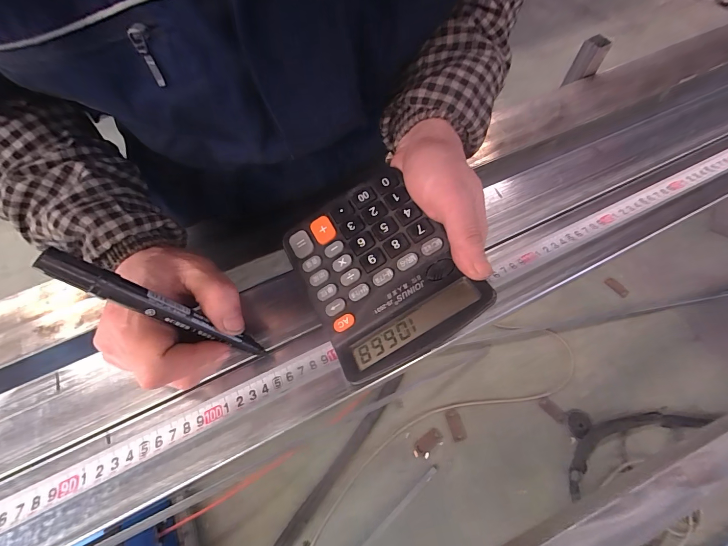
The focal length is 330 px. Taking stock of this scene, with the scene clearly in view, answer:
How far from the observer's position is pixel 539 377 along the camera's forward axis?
3.703 ft

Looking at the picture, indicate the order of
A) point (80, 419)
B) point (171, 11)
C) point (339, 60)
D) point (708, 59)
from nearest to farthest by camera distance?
point (171, 11)
point (339, 60)
point (80, 419)
point (708, 59)

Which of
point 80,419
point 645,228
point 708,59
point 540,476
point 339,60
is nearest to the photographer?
point 339,60

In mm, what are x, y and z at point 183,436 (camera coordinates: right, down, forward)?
(-129, 117, 239)

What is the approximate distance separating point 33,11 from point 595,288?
5.066 ft

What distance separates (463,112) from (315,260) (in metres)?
0.158

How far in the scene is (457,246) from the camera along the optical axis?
0.229 meters

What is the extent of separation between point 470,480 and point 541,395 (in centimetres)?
36.1

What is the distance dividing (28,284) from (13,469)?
4.677 feet

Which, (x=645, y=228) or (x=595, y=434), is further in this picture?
(x=595, y=434)

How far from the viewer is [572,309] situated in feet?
3.934

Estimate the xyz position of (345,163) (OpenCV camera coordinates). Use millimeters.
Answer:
(-21, -128, 390)

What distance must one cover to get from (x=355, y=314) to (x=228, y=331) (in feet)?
0.292

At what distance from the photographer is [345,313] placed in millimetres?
252

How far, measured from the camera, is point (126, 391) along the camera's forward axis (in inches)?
10.01

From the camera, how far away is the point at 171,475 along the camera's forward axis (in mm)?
229

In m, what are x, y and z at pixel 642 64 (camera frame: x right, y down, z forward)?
(0.458, -0.342, 0.548)

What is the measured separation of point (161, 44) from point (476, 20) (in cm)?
23.8

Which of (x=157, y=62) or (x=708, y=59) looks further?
(x=708, y=59)

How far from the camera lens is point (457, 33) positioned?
26.3cm

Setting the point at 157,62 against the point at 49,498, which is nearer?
the point at 157,62

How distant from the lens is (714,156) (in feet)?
1.219

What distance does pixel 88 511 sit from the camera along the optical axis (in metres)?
0.221
